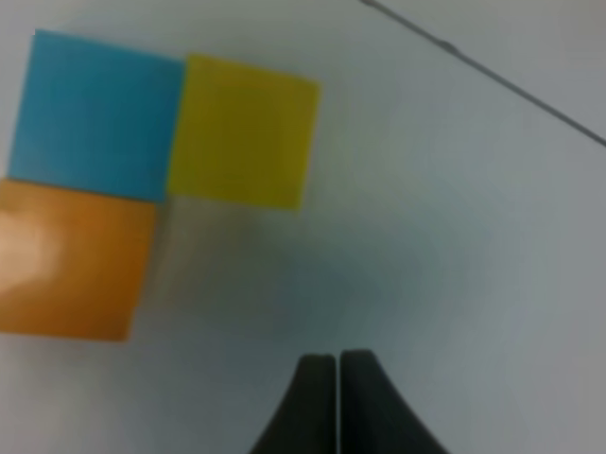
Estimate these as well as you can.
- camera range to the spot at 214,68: 191mm.
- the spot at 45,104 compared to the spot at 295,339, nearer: The spot at 45,104.
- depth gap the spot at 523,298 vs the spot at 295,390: 177mm.
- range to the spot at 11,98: 204mm.
